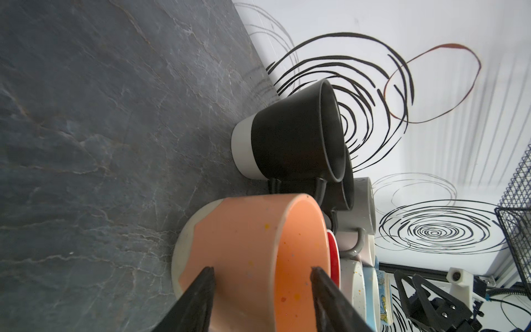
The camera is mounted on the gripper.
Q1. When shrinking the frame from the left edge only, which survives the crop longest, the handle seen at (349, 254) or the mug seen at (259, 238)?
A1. the handle

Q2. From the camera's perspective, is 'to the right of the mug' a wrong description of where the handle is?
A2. no

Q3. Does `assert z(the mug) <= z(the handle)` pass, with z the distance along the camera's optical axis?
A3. yes

